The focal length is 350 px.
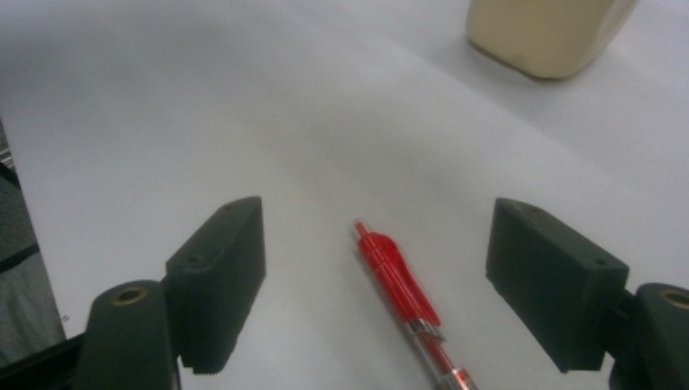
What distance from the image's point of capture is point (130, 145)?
216mm

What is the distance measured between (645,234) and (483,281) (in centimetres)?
8.7

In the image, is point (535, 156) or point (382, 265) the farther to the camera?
point (535, 156)

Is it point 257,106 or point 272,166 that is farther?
point 257,106

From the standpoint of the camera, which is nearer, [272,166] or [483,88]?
[272,166]

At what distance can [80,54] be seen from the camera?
268mm

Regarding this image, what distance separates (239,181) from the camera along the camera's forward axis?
19.9 cm

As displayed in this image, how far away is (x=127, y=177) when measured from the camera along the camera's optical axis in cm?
20.2

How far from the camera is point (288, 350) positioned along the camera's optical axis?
14.9 cm

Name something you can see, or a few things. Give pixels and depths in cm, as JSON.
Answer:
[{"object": "red pen", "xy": [403, 301], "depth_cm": 15.0}]

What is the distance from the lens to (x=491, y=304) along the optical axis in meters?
0.156

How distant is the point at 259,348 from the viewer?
15.0 cm

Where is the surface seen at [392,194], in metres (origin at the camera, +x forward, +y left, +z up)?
(0.190, -0.026, 0.000)

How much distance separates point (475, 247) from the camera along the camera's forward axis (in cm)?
17.2

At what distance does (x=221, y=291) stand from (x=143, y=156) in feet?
0.578

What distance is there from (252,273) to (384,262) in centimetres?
8.3

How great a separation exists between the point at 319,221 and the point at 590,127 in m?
0.173

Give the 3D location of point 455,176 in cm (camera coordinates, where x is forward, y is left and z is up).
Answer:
(19.6, -6.2, 1.0)
